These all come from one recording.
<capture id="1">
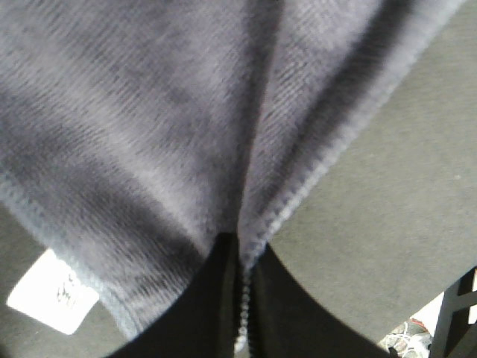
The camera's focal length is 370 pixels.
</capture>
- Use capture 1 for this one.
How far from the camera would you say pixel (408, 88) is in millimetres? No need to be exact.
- 133mm
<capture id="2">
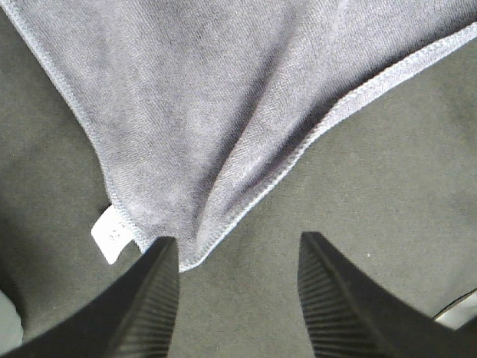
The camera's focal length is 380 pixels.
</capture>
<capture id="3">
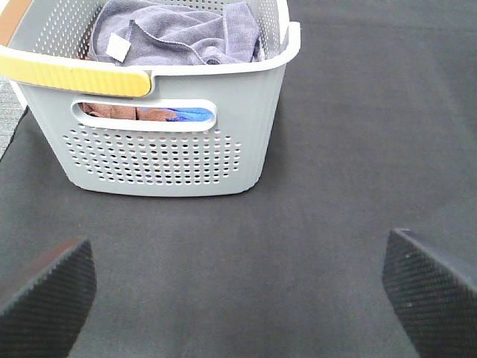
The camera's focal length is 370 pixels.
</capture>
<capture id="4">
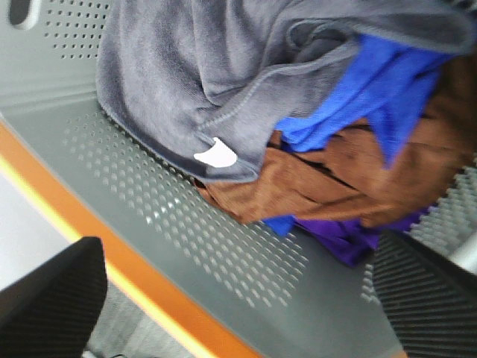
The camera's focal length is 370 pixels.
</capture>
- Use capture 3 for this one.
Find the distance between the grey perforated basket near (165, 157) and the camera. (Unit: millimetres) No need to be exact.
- 358mm
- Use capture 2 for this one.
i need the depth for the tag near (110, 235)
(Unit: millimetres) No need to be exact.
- 220mm
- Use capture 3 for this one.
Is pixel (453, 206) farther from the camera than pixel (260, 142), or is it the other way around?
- Pixel (453, 206)
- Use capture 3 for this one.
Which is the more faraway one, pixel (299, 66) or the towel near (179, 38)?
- Pixel (299, 66)
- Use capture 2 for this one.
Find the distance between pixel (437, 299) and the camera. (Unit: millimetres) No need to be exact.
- 274mm
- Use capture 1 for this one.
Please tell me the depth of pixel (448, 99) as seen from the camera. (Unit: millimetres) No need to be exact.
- 139mm
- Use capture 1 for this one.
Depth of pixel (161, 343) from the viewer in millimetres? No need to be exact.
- 63mm
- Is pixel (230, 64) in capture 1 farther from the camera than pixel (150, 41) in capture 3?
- No
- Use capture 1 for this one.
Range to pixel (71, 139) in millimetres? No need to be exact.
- 112mm
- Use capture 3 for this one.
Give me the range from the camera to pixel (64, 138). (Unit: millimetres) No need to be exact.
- 340mm
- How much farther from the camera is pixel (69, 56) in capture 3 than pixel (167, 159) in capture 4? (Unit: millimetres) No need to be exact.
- 88mm
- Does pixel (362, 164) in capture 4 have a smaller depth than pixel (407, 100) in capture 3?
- Yes
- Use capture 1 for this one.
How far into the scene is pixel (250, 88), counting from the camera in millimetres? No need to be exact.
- 123mm
